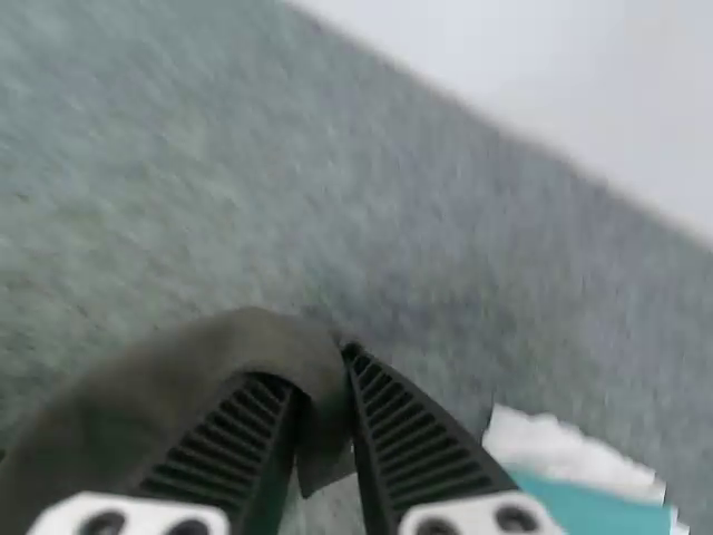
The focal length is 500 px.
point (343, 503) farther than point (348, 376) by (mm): 177
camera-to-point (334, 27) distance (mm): 369
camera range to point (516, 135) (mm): 383
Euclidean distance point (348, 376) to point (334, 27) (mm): 318
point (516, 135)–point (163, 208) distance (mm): 258
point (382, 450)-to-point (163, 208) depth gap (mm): 221
